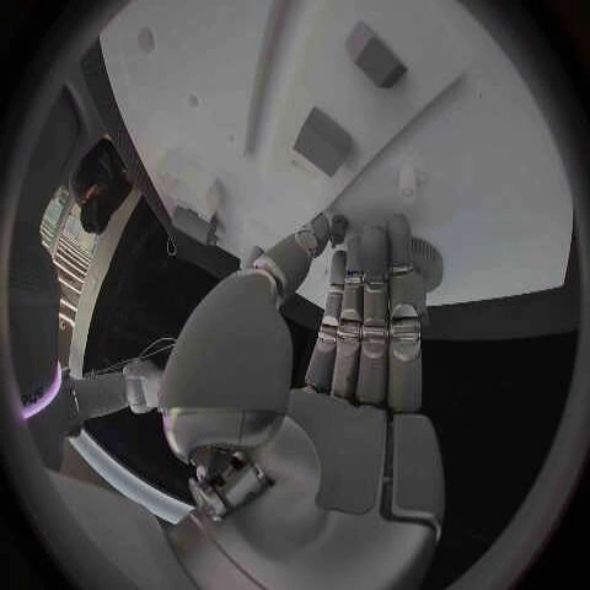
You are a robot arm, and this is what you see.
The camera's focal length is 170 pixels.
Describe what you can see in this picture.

A dim, fisheye view shows a grey robotic hand with jointed fingers reaching over a light-coloured table with a few block-like objects and other small items on it.

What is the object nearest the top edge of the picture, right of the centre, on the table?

A grey, box-shaped block

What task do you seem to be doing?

I seem to be reaching over a light tabletop towards small objects, perhaps to pick one up.

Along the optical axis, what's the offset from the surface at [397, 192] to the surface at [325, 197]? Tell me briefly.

Close to 0.8 inches.

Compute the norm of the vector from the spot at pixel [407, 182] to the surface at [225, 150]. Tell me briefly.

Close to 4.8 inches.

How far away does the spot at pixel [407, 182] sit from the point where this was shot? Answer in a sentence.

It's roughly 2.6 inches from the lens.

